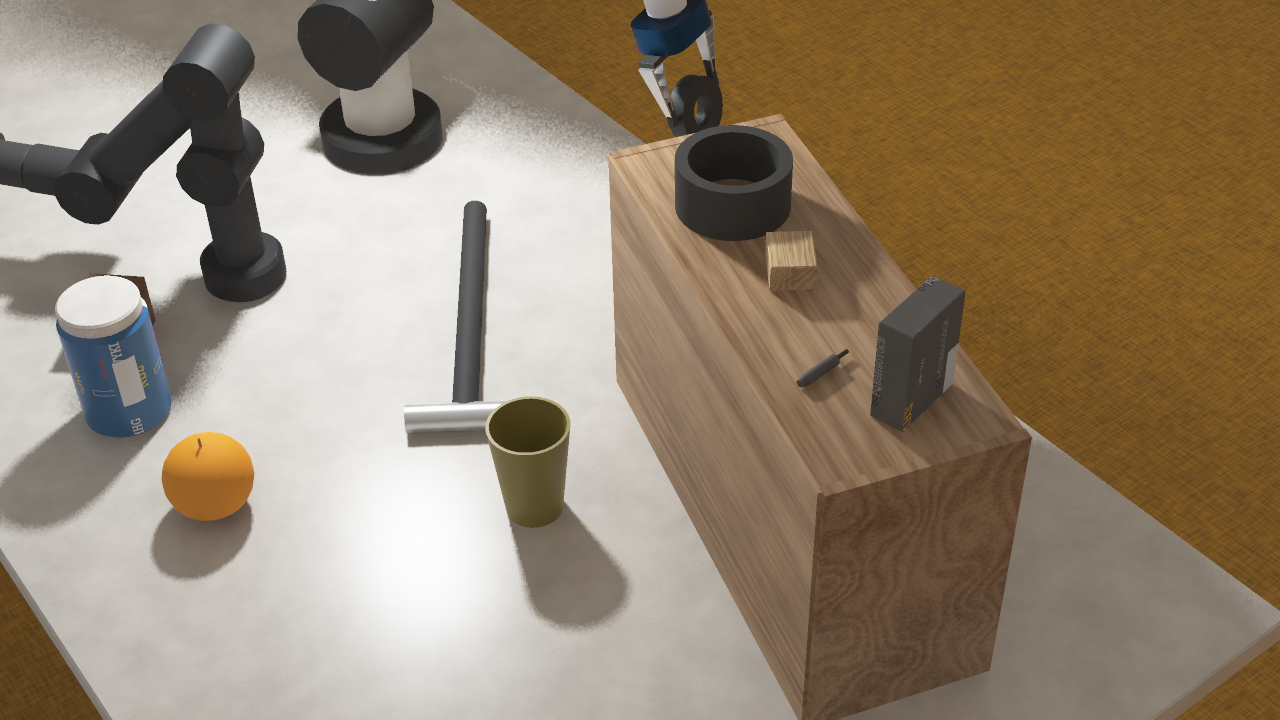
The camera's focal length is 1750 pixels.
I'd like the distance from the camera to the spot at column 306, row 57. Use a full sentence.
=> The spot at column 306, row 57 appears at a camera distance of 6.2 ft.
How much greater is the camera distance to the spot at column 226, row 492 than to the box at column 916, row 352? Use a full sentence.
=> Measured from the camera, the spot at column 226, row 492 sits behind the box at column 916, row 352 by 1.0 ft.
Who's farther from the camera here, the spot at column 355, row 168 or the spot at column 933, row 620? Use a full sentence.
=> Of the spot at column 355, row 168 and the spot at column 933, row 620, the more remote from the camera is the spot at column 355, row 168.
Compute the norm of the vector from the hammer at column 466, row 342 to the box at column 916, row 352. Use a full sentence.
=> The 3D distance between the hammer at column 466, row 342 and the box at column 916, row 352 comes to 2.0 ft.
How far from the camera would you say the spot at column 269, row 106 is? Use a full sentence.
=> The camera sees the spot at column 269, row 106 at a depth of 6.8 ft.
Which of the hammer at column 466, row 342 and the spot at column 286, row 3 is at the front, depth-wise? Use a full sentence.
=> Out of the hammer at column 466, row 342 and the spot at column 286, row 3, closest to the camera is the hammer at column 466, row 342.
